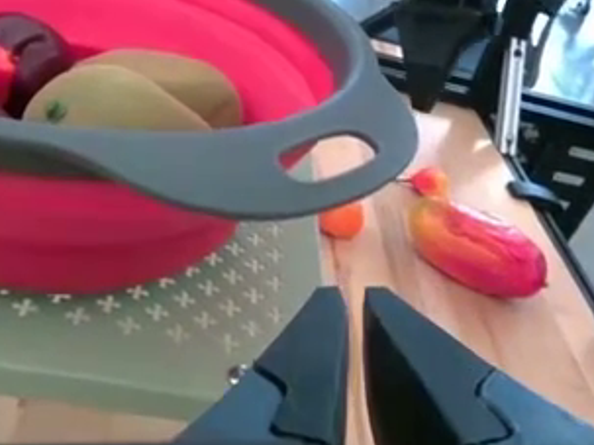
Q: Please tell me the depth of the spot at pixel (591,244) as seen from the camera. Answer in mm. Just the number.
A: 2407
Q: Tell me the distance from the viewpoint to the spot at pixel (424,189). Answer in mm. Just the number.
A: 616
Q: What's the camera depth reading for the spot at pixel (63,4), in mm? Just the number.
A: 276
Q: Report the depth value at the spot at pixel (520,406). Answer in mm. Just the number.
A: 66
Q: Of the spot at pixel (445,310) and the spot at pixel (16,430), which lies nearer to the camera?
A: spot at pixel (16,430)
